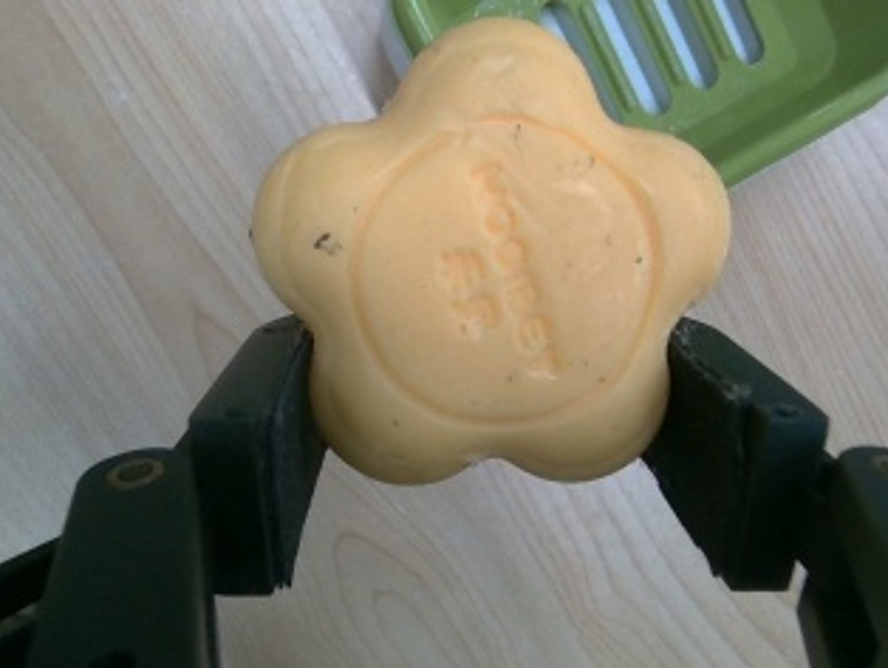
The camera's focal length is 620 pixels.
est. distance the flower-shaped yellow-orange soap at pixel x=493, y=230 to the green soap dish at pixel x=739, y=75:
153mm.
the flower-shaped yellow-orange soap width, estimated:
53mm.
